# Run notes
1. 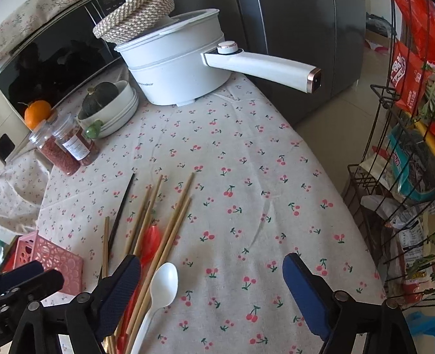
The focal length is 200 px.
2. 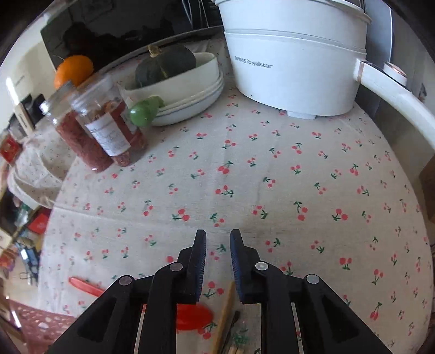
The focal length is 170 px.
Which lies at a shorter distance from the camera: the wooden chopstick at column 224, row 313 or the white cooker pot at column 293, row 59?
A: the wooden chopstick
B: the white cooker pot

A

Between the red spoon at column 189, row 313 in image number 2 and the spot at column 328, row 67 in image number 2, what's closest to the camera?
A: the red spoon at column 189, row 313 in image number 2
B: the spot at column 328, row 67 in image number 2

A

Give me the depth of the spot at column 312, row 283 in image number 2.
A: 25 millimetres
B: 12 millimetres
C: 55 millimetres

C

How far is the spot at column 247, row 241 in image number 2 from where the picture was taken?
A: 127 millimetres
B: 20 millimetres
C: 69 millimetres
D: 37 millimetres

A

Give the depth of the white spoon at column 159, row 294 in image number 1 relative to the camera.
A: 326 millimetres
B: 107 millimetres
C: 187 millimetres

C

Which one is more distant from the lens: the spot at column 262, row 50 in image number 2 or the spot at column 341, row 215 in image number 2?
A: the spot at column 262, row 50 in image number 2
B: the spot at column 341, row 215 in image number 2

A

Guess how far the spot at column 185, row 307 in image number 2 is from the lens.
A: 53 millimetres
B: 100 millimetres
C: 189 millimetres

B

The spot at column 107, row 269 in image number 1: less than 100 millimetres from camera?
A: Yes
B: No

B

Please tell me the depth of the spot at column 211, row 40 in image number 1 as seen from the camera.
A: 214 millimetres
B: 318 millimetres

B

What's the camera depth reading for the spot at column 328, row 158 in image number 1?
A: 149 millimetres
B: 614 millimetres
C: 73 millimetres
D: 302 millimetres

B

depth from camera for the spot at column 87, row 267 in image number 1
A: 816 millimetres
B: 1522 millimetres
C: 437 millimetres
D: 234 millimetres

D

